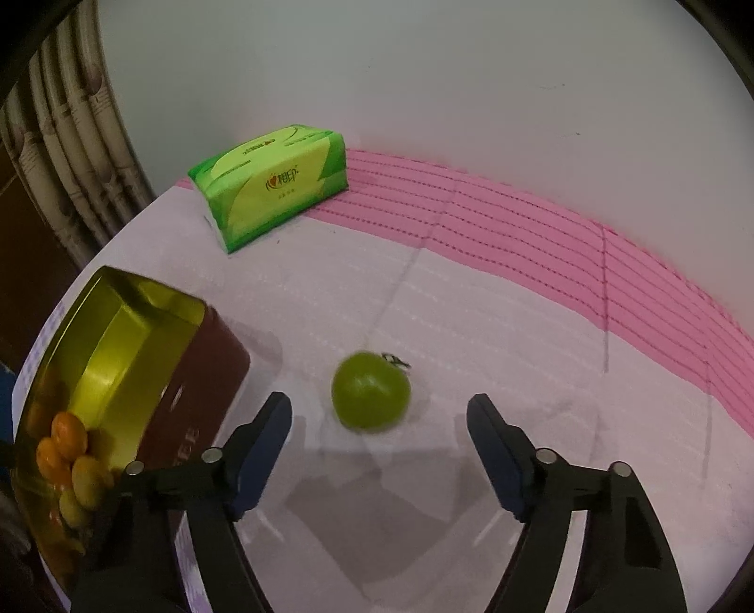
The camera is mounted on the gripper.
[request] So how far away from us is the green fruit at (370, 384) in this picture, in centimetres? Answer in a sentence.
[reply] Along the camera's viewing axis, the green fruit at (370, 384) is 12.2 cm out.
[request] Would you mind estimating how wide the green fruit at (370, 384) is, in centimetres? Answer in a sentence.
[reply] To grasp the green fruit at (370, 384), the gripper must open about 3.6 cm.
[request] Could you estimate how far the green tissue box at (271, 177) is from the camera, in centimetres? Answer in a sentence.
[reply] From where the picture was taken, the green tissue box at (271, 177) is about 20.5 cm away.
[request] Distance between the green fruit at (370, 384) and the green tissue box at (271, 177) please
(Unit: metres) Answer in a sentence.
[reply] The segment joining the green fruit at (370, 384) and the green tissue box at (271, 177) has a length of 0.185 m.
